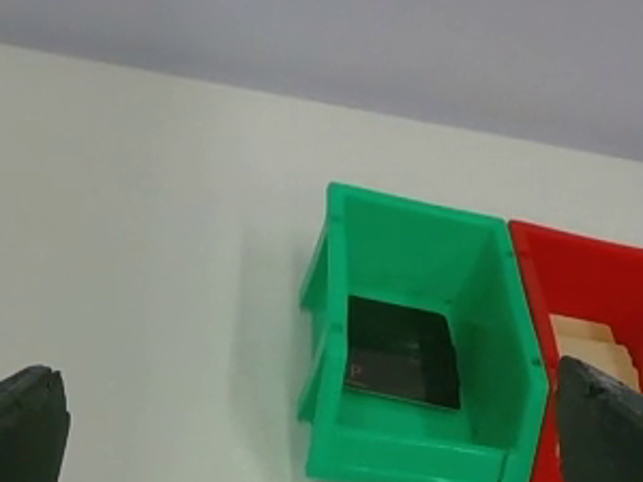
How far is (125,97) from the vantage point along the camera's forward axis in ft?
2.24

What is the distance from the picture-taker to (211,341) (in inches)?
19.94

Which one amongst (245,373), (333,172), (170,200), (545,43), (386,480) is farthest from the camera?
(545,43)

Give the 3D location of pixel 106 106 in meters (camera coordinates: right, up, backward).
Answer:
(-0.172, 0.107, -0.668)

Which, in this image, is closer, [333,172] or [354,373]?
[354,373]

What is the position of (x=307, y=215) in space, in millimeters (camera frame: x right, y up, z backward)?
(-11, 19, -625)

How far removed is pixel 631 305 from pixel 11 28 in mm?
548

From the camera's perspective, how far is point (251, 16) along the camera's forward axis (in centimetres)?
72.5

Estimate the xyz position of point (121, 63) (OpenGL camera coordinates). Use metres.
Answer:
(-0.178, 0.158, -0.746)

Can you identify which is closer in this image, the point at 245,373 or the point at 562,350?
the point at 245,373

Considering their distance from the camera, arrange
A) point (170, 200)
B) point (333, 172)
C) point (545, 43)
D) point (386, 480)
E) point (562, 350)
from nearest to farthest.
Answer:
point (386, 480)
point (562, 350)
point (170, 200)
point (333, 172)
point (545, 43)

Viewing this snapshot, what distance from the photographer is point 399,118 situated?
770 mm

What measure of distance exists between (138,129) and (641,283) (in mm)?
388

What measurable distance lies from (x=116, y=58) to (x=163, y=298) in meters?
0.31

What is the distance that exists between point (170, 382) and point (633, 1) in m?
0.53

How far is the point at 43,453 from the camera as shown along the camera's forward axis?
133mm

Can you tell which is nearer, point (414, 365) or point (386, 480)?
point (386, 480)

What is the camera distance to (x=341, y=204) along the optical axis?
50.7 cm

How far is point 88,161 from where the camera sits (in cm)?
61.0

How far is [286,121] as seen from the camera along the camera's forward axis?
718 mm

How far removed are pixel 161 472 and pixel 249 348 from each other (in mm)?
106

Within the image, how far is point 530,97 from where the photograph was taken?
0.80 metres

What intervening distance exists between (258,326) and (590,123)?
0.45 meters
